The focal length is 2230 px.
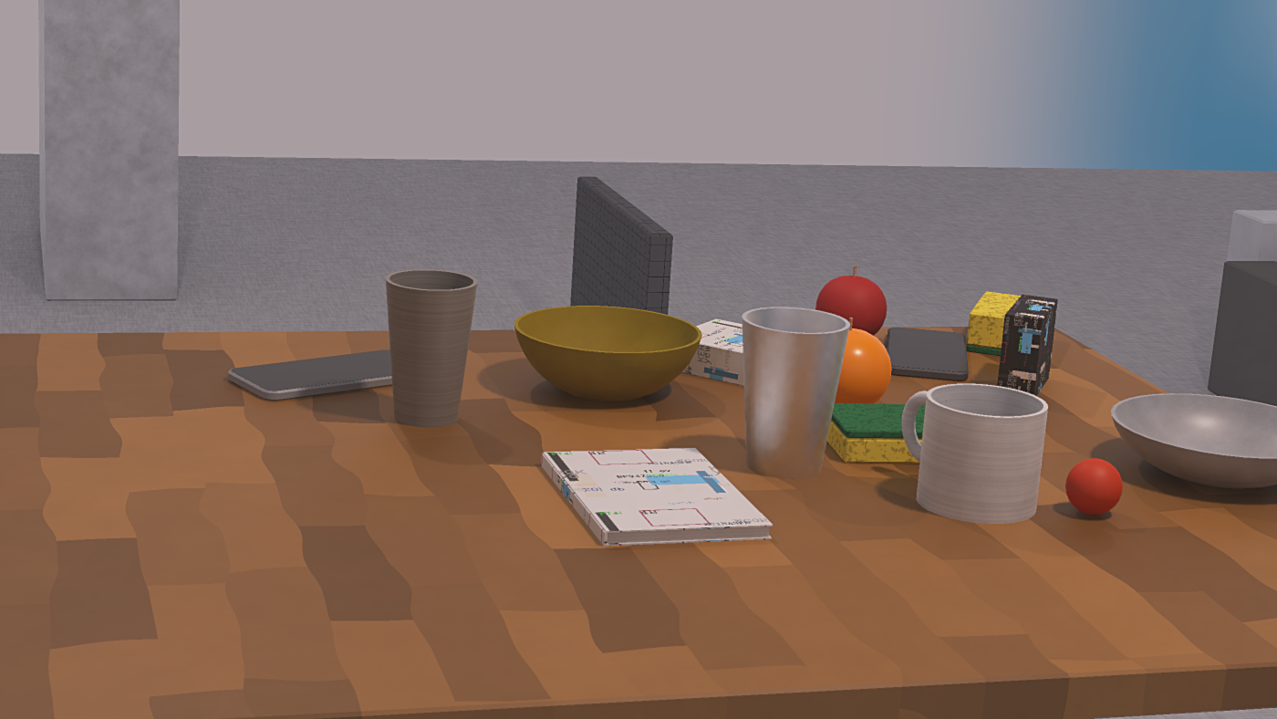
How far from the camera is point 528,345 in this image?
5.816 feet

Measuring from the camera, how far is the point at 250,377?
69.45 inches

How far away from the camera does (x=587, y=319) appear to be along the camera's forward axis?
6.163ft

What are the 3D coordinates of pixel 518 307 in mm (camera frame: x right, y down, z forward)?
(-254, -109, 4738)

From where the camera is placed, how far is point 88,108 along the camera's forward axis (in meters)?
4.46

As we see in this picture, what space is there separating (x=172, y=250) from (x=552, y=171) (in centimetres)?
189.3

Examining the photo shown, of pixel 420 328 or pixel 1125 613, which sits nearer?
pixel 1125 613

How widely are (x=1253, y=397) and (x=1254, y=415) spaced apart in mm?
2600

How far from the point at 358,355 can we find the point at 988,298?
1.966 ft

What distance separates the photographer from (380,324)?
14.865ft

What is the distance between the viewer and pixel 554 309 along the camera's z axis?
73.40 inches

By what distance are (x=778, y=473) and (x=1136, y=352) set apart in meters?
3.22

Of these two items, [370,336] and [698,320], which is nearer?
[370,336]

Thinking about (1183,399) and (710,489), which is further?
(1183,399)

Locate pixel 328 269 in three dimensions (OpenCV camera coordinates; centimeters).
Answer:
(-68.9, -20.0, 497.1)

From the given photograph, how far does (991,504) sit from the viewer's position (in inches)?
61.07

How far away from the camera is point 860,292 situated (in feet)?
6.56
